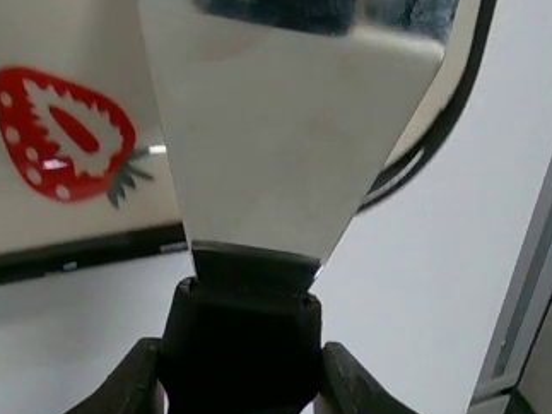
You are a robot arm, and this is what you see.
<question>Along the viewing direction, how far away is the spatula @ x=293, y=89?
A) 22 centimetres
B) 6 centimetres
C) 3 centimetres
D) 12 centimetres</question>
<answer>D) 12 centimetres</answer>
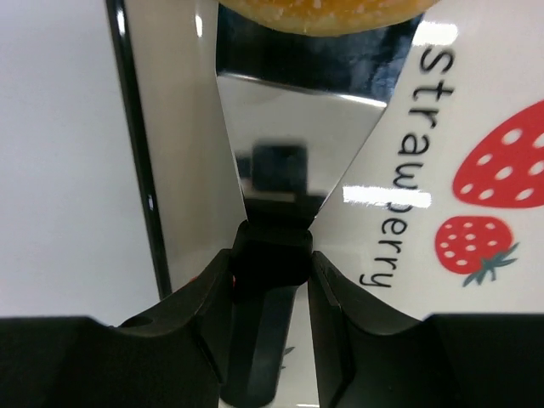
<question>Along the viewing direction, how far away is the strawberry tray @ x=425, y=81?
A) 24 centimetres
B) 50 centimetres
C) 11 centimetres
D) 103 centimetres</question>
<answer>C) 11 centimetres</answer>
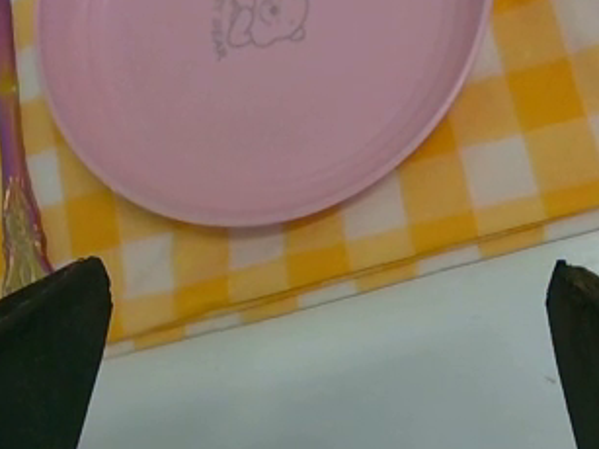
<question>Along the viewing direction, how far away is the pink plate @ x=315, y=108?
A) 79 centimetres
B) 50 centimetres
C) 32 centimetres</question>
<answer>C) 32 centimetres</answer>
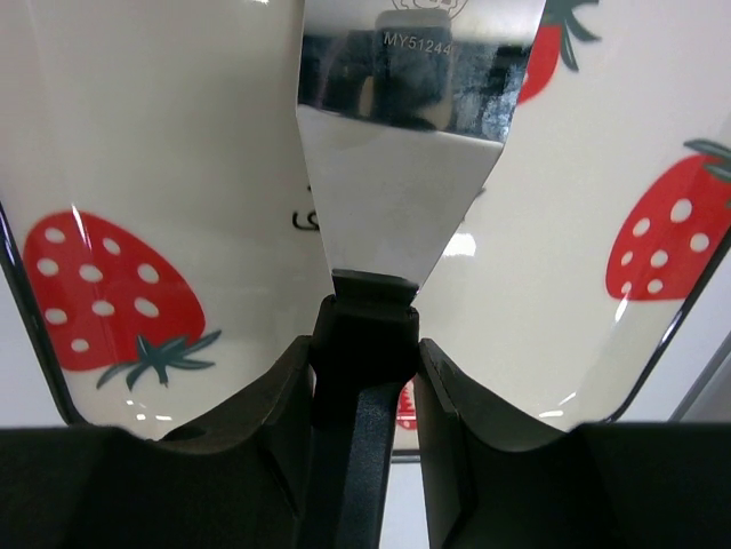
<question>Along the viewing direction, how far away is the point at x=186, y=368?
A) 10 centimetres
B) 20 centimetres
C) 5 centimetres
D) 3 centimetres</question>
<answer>B) 20 centimetres</answer>
